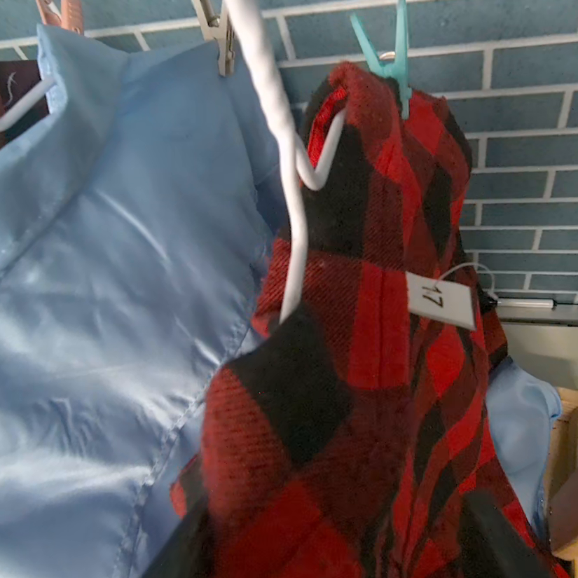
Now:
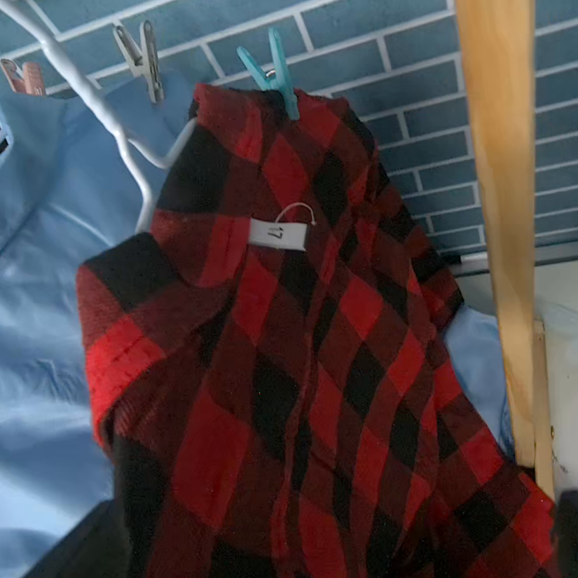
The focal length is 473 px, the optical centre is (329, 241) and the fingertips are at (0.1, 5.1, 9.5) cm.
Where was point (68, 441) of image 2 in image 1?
[74, 508]
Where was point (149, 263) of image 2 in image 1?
[329, 373]
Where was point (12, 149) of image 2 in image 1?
[63, 113]
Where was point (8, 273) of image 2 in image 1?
[29, 279]
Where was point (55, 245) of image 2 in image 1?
[94, 245]
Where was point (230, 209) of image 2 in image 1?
[376, 252]
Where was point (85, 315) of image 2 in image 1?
[229, 471]
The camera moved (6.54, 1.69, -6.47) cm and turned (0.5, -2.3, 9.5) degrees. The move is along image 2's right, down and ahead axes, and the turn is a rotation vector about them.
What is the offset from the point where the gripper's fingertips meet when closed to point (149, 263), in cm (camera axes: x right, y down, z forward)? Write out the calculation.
In image 1: (329, 373)
Lens distortion: small
With the camera's turn undone = (329, 373) rotated by (-0.5, 2.3, -9.5) degrees = (370, 374)
Disparity in x = 370 - 149 = 221 px
Pixels from centre = 370 - 329 = 41 px
Depth = (focal length · move right - pixels from centre · move ahead) / disparity = (473 · 6.54 - 41 · (-6.47)) / 221 = (3093.42 - (-265.27)) / 221 = 3358.69 / 221 = 15.2 cm
Right of the camera = (x - centre x) · depth / focal length = (149 - 329) · 15.2 / 473 = -5.8 cm
Down from the camera = (y - centre y) · depth / focal length = (263 - 241) · 15.2 / 473 = 0.7 cm
From the fingertips = (right, down, depth) - fingertips = (-5.8, 0.7, 15.2) - (0.1, 5.1, 9.5) = (-5.9, -4.4, 5.7) cm
If I closed now, would that point be between the fingertips? no
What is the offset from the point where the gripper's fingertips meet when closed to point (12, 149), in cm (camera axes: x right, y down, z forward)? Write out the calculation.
In image 1: (63, 113)
Lens distortion: small
With the camera's turn undone = (63, 113) rotated by (-0.5, 2.3, -9.5) degrees = (71, 163)
Disparity in x = 71 - 12 = 59 px
Pixels from centre = 71 - 329 = -258 px
Depth = (focal length · move right - pixels from centre · move ahead) / disparity = (473 · 6.54 - (-258) · (-6.47)) / 59 = (3093.42 - 1669.26) / 59 = 1424.16 / 59 = 24.1 cm
Right of the camera ≈ -16.2 cm
Down from the camera ≈ -4.4 cm
From the fingertips = (right, down, depth) - fingertips = (-16.2, -4.4, 24.1) - (0.1, 5.1, 9.5) = (-16.3, -9.5, 14.6) cm
If I closed now, would that point be between the fingertips? no
